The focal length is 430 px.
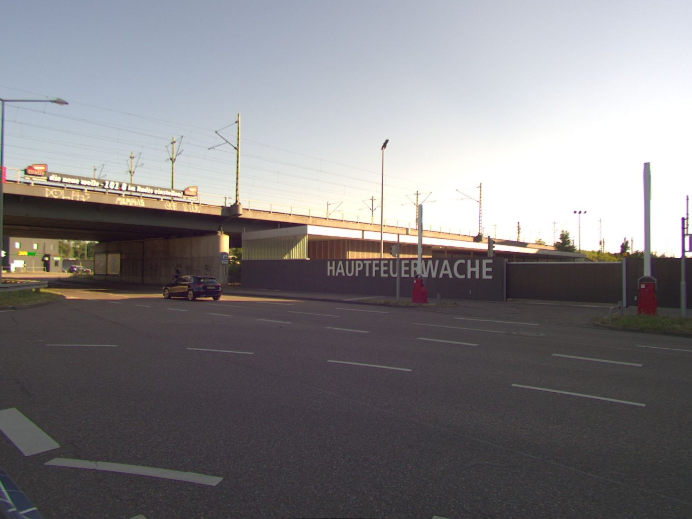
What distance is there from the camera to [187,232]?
39.5 m

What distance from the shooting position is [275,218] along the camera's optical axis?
41993 mm

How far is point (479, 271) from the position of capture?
24062 millimetres

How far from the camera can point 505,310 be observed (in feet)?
62.8

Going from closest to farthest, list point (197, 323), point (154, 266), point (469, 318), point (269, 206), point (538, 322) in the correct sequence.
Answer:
point (197, 323) < point (538, 322) < point (469, 318) < point (269, 206) < point (154, 266)

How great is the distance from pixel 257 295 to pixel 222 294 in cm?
733

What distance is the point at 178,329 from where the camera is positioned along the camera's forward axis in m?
11.5

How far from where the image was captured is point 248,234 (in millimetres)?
42296

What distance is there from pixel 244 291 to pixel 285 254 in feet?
17.4

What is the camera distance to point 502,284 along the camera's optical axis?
23.3m

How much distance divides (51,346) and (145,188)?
27.8 meters

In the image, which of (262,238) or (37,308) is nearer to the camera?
(37,308)

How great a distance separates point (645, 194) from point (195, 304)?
20402 mm

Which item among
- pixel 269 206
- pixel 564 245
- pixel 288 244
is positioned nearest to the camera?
pixel 288 244

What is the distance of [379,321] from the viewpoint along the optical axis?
14809mm

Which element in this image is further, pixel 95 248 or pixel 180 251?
pixel 95 248

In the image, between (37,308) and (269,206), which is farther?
(269,206)

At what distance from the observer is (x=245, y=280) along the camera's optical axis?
37.4 metres

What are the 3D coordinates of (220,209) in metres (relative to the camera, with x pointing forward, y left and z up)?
(38.24, 11.23, 4.35)

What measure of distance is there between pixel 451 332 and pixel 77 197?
96.0ft

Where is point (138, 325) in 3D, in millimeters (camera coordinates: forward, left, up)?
(12247, 5978, -1841)

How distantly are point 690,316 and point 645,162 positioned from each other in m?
5.48

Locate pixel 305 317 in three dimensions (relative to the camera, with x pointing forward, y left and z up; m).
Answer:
(15.85, 1.50, -2.07)
